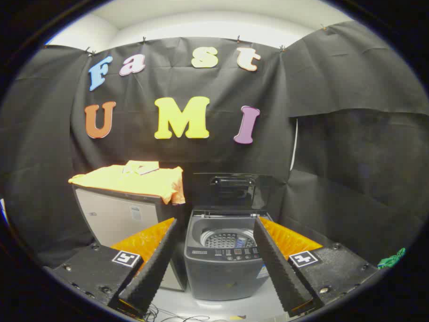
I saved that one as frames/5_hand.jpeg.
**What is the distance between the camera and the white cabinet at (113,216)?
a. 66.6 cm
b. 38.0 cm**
b.

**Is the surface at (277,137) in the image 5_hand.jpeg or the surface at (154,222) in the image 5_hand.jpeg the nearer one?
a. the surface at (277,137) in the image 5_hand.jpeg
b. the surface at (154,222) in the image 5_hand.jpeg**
b.

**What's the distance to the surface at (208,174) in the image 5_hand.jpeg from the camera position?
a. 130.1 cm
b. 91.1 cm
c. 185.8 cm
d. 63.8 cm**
d.

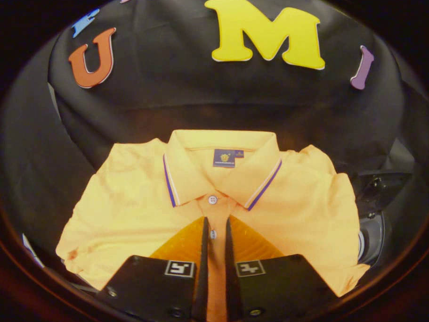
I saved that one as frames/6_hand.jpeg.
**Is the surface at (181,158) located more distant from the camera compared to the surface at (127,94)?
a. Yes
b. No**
b.

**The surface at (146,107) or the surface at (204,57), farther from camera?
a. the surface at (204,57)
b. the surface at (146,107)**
b.

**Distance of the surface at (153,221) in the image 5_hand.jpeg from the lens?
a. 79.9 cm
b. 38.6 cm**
b.

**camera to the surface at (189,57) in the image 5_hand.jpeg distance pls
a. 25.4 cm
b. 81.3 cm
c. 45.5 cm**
b.

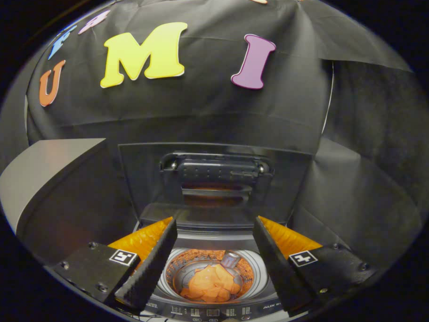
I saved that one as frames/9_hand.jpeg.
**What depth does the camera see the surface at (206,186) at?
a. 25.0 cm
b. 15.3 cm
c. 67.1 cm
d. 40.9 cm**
a.

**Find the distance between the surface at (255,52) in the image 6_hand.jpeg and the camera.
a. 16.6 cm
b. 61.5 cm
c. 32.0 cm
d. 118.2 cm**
c.

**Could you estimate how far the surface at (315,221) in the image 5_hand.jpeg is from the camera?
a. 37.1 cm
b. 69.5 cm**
b.

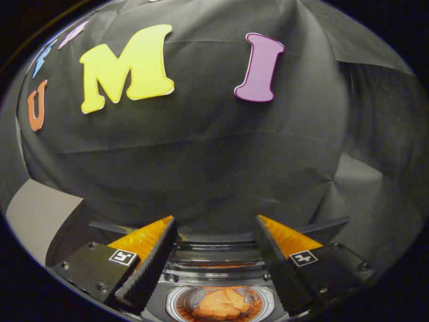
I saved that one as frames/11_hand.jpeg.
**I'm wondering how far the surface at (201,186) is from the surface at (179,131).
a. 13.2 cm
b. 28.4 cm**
b.

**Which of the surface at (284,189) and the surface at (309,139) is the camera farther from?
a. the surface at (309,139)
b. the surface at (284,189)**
b.

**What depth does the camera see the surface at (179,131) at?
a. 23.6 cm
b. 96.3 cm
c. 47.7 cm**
c.

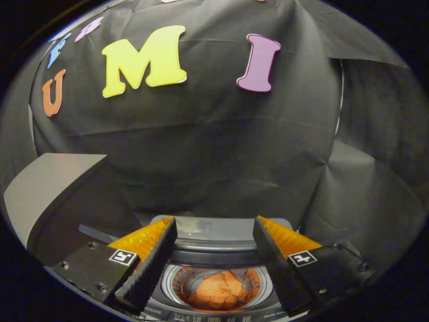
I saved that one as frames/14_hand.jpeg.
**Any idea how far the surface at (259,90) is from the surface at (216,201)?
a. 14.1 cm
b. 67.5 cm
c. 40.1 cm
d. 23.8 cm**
b.

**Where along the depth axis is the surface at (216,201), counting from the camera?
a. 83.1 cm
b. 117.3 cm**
a.

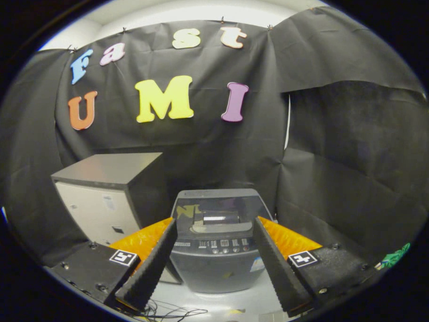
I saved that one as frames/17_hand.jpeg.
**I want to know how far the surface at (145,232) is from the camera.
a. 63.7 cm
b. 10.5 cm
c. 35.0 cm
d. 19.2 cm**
b.

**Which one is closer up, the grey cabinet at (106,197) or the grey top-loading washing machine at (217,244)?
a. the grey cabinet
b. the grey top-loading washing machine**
a.

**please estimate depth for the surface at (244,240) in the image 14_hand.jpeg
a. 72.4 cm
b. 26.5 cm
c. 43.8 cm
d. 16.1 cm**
b.

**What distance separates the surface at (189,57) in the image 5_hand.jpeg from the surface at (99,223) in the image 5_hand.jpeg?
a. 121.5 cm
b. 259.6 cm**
a.

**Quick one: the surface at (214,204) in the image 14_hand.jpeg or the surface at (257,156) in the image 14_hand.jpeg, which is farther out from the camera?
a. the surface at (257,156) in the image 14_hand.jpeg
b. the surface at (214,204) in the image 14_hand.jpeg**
b.

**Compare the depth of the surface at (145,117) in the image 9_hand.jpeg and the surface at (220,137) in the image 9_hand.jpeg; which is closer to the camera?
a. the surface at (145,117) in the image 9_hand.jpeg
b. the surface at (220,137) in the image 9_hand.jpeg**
a.

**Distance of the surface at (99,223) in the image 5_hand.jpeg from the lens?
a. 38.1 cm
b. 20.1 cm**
a.

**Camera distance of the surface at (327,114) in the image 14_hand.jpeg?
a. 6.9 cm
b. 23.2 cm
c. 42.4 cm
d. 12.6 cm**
c.

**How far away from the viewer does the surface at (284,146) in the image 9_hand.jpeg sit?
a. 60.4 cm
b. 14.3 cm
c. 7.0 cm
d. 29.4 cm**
a.

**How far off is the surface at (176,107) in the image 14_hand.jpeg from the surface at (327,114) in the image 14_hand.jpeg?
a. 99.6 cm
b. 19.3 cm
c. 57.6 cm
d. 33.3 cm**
c.

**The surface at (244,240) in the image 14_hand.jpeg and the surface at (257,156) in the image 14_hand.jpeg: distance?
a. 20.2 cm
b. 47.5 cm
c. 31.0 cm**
b.

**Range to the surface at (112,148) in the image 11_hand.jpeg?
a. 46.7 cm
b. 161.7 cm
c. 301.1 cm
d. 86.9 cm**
a.

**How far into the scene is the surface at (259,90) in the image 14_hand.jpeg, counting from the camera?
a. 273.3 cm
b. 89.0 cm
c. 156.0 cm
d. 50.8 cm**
d.

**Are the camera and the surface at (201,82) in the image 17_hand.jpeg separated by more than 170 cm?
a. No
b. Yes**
a.

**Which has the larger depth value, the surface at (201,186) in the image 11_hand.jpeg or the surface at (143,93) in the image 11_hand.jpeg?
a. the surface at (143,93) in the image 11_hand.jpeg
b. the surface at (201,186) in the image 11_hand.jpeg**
b.

